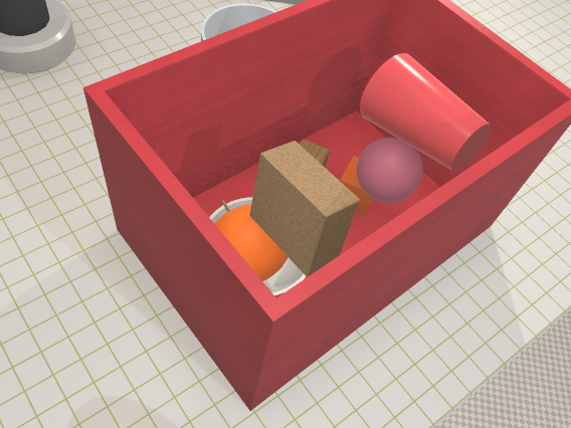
Now find how far the point at (307, 232) is from the cup at (423, 113). Give it in mm. Tell me briefly. -> ~146 millimetres
The box at (302, 206) is how far from the camera? Give it in mm. Tell me briefly. -> It's roughly 370 millimetres from the lens.
Which of these is closer to the viewer: the cup at (423, 113) or the point at (121, 76)? Tell me briefly. -> The point at (121, 76) sits closer.
Report the depth value at the point at (383, 29). Give it in mm. Tell me briefly. -> Depth: 528 millimetres.
Let me know the depth of the point at (490, 145). Give it in mm. Tell me briefly. -> Roughly 492 millimetres.
What's the distance to the point at (324, 25) from the camera position? Give it in mm. Tell me briefly. -> Somewhere near 464 millimetres.
